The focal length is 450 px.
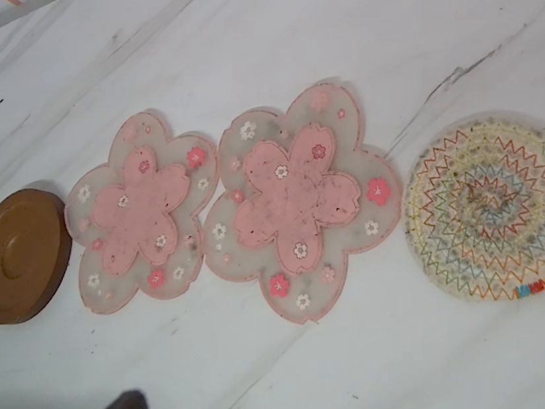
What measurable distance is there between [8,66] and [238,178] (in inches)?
13.50

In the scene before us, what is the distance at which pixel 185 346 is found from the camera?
1.136 ft

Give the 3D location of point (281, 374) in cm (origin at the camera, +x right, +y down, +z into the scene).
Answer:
(0.9, 10.1, 30.2)

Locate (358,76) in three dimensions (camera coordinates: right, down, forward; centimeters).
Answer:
(6.3, -8.7, 31.2)

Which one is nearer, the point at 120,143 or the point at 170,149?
the point at 170,149

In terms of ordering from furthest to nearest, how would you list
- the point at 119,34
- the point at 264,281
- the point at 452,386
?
1. the point at 119,34
2. the point at 264,281
3. the point at 452,386

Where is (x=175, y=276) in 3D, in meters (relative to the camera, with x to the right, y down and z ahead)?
(-0.067, 0.048, 0.361)

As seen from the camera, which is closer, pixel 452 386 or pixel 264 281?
pixel 452 386

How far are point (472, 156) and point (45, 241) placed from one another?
0.36 m

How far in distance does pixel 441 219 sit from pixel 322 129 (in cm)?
10.7

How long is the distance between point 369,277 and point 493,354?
0.274ft

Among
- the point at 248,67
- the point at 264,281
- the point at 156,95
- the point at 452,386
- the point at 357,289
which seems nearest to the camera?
the point at 452,386

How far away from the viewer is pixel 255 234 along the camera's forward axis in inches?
13.04

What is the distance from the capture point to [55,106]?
48.4 centimetres

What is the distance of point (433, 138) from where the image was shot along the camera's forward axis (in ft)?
0.90

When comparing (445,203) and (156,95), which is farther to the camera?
(156,95)

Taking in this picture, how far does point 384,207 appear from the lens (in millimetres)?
282

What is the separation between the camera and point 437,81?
0.28 metres

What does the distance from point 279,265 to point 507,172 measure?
0.16m

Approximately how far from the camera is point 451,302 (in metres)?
0.25

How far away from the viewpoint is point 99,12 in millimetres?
482

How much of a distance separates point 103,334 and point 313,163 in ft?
0.68

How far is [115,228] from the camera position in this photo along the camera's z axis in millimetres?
403
